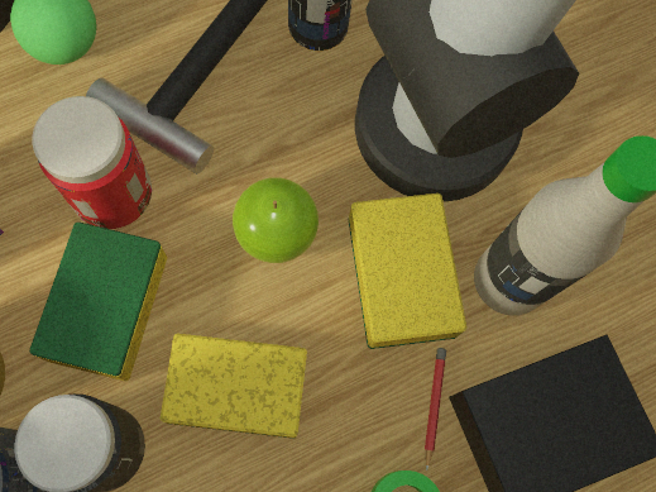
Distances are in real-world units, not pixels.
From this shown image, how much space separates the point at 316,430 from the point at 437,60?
0.280m

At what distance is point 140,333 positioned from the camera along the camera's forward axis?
21.76 inches

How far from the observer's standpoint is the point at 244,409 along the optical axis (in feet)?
1.733

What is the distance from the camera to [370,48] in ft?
2.132

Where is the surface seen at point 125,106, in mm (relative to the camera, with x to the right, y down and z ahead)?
(-164, -112, 592)

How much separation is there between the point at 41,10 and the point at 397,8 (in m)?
0.283

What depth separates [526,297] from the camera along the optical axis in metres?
0.530

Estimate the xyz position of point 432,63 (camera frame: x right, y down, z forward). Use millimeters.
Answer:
(67, -116, 473)

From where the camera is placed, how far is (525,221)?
0.467 m

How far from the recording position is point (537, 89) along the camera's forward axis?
47.6cm

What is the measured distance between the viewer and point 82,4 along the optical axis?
58.9 centimetres

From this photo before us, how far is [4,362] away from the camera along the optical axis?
552 mm

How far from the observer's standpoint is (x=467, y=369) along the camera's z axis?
0.570 m

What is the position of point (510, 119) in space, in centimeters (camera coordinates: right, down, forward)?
(12.5, -8.7, 50.8)
